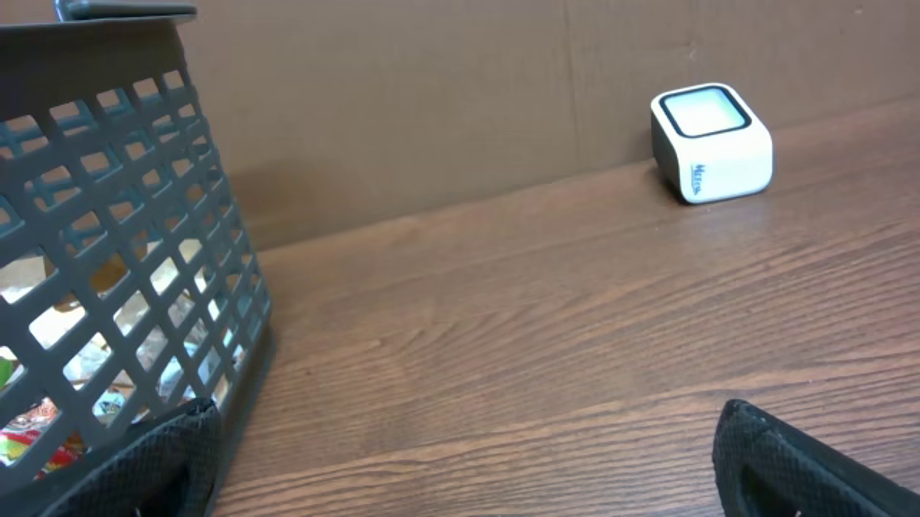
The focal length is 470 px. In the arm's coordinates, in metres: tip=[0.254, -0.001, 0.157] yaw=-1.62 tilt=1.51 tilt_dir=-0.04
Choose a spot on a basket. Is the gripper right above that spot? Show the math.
Basket: pixel (135, 302)
Where the gripper would land: below the picture
Error right in the picture: about -0.190 m
Error up in the picture: about 0.144 m
Picture right, in the arm's axes = (cos(yaw), sin(yaw)) = (cos(-1.62), sin(-1.62)) = (-0.049, -0.999)
Picture up, in the arm's axes = (-sin(yaw), cos(yaw)) = (0.999, -0.049)
Move = error right * picture right + error up * picture up = -0.190 * (-0.049, -0.999) + 0.144 * (0.999, -0.049) = (0.153, 0.183) m
Target = tip + move = (0.254, -0.001) + (0.153, 0.183) = (0.407, 0.182) m
Length of the move = sqrt(0.153^2 + 0.183^2) = 0.239 m
Lined up (within 0.02 m)? 0.239 >= 0.02, so no
